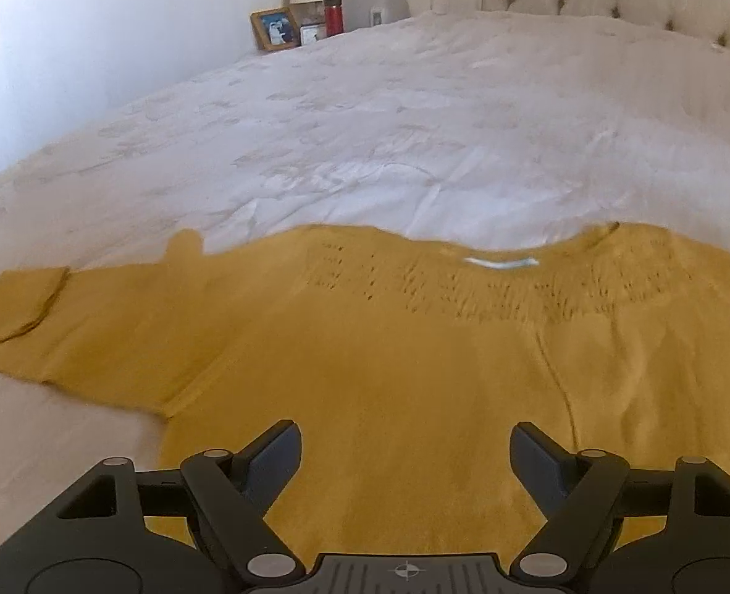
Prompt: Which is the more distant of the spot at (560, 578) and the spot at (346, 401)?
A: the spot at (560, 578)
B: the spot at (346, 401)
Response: B

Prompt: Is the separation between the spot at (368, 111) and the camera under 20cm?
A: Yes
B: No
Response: B

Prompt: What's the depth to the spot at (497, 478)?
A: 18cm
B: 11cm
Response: A

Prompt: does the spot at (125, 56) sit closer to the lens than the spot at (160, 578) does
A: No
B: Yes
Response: A

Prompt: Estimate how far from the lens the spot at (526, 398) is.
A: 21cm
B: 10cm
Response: A

